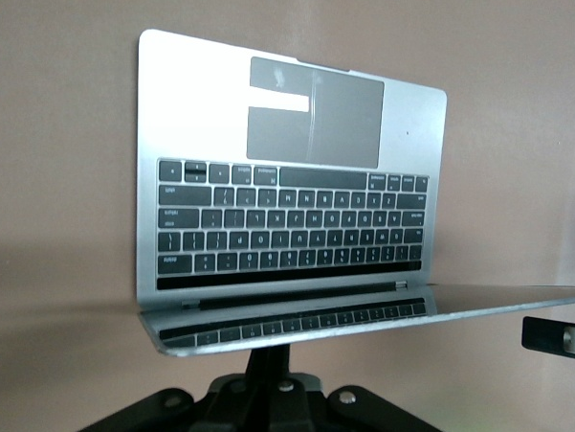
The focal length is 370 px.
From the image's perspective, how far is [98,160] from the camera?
0.890 feet

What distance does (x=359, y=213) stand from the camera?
0.36 m

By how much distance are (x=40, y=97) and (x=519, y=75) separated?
495 mm

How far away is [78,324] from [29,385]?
0.05 m

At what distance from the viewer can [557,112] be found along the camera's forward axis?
0.48 metres

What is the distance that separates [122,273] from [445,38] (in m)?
0.39

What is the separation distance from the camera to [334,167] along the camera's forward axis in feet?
1.13

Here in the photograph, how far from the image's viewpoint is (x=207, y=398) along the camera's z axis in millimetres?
120

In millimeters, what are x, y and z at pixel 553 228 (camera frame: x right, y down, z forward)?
(373, 17, 506)

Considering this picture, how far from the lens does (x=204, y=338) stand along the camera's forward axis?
19.9cm

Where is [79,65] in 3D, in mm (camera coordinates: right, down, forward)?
(-144, -105, 259)

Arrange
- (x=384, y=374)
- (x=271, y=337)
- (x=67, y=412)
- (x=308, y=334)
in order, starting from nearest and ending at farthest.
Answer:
(x=271, y=337)
(x=308, y=334)
(x=67, y=412)
(x=384, y=374)

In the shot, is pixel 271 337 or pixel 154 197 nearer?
pixel 271 337

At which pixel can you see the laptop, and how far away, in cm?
[283,223], 33.3 cm

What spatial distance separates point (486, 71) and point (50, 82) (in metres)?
0.43

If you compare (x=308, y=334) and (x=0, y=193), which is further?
(x=0, y=193)

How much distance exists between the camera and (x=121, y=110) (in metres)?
0.27

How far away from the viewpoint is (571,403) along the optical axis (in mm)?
589
